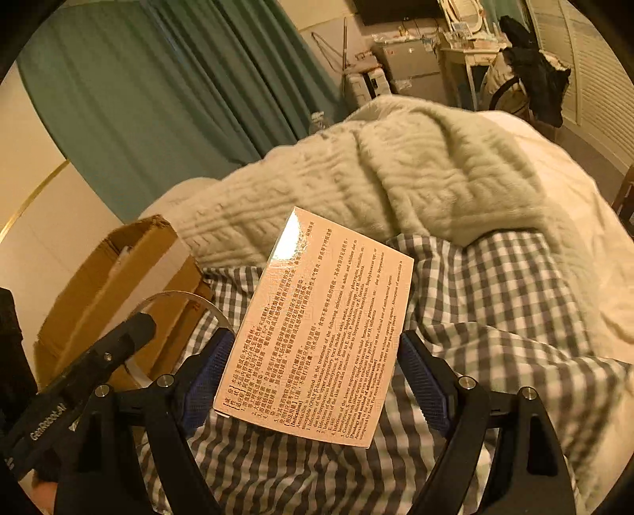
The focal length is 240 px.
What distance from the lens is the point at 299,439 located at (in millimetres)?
201

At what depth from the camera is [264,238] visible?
0.33 m

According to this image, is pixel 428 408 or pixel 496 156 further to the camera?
pixel 496 156

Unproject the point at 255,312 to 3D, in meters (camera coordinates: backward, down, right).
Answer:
(-0.095, 0.019, -0.025)

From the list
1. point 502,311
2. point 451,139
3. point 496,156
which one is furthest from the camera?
point 451,139

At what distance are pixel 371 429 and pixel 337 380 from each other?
0.03m

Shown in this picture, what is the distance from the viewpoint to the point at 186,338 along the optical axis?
0.942 feet

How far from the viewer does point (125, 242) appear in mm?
323

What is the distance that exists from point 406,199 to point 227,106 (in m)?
2.34

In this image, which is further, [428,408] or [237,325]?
[237,325]

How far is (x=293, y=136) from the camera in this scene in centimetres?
216.5

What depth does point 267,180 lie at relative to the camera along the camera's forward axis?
1.037ft

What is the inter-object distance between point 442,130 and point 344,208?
0.17 m

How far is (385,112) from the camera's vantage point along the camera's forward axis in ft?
1.41

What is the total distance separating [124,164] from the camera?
0.88 meters

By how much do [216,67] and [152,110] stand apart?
96.4cm

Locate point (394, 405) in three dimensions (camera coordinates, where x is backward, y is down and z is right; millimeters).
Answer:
(-154, 106, 58)

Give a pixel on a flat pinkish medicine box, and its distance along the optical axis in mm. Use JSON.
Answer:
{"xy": [317, 324], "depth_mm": 99}
